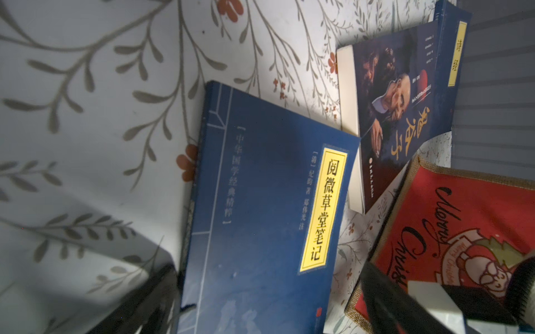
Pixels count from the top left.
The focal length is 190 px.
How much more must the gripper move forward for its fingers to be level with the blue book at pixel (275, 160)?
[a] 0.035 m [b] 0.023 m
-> a
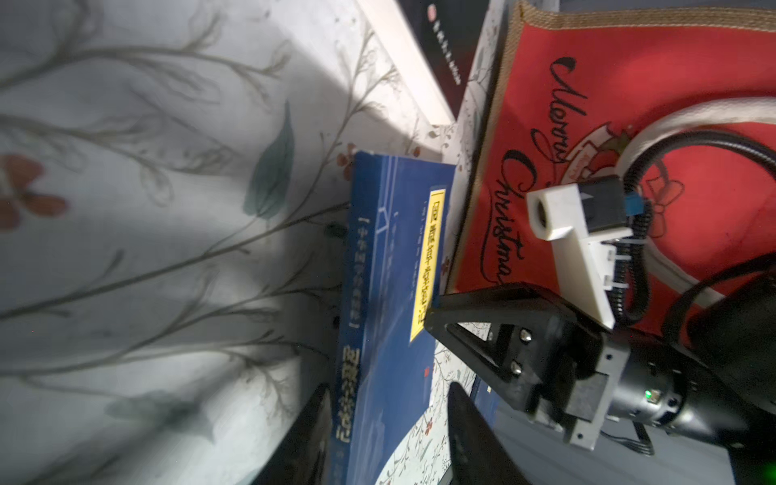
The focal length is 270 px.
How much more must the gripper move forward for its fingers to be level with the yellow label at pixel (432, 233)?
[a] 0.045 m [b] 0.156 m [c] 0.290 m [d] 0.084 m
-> d
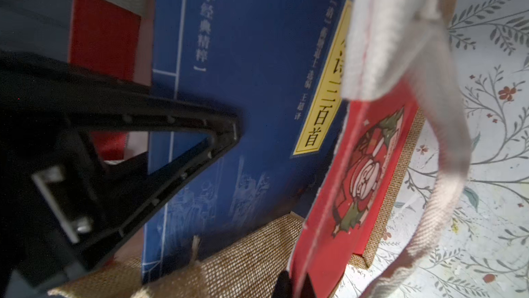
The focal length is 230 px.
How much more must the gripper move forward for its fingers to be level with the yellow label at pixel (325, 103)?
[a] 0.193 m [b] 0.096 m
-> b
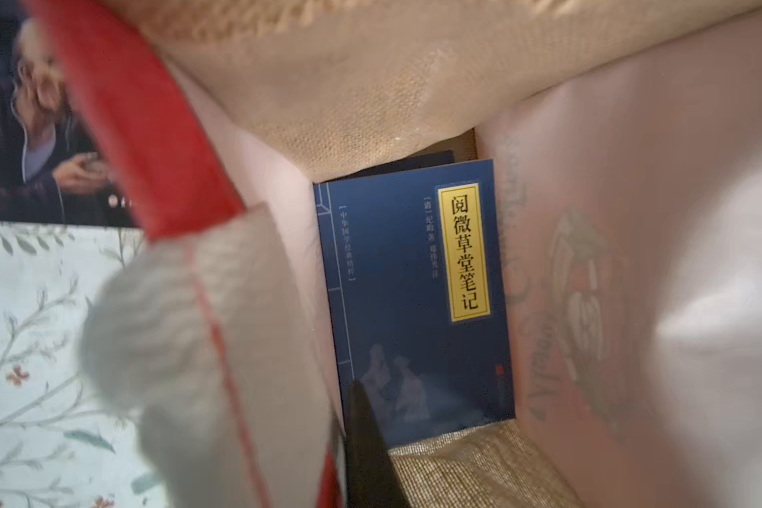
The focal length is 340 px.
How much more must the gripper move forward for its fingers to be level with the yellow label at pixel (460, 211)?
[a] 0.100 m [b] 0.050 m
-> a
